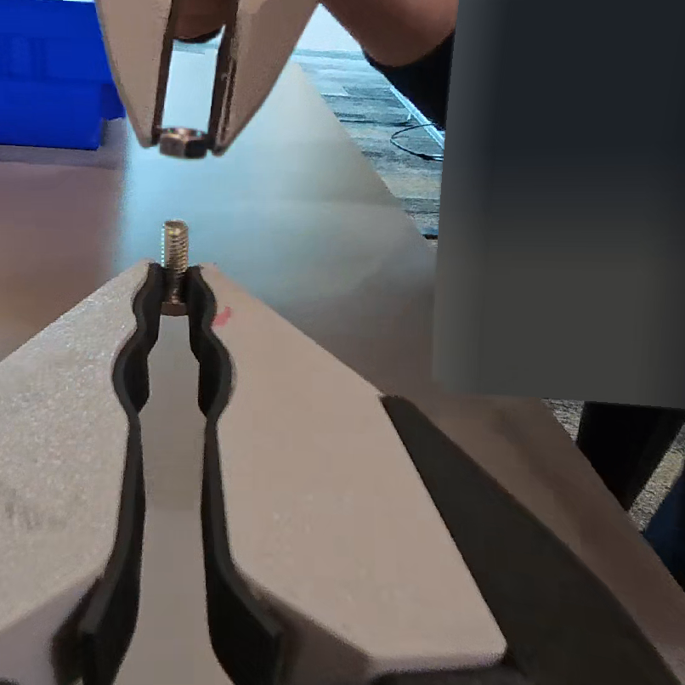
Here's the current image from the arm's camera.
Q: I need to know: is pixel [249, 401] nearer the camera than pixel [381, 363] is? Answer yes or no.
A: Yes
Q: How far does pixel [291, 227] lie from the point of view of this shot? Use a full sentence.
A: The z-distance from the camera to pixel [291, 227] is 0.424m.
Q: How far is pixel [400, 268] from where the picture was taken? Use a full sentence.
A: Relative to the camera, pixel [400, 268] sits at a depth of 0.407m.
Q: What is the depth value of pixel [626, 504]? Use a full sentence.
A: Pixel [626, 504] lies at roughly 0.608m from the camera.
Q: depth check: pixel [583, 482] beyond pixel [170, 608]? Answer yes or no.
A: Yes
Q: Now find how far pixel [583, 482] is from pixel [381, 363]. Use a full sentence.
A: The direct distance between pixel [381, 363] and pixel [583, 482] works out to 0.091m.
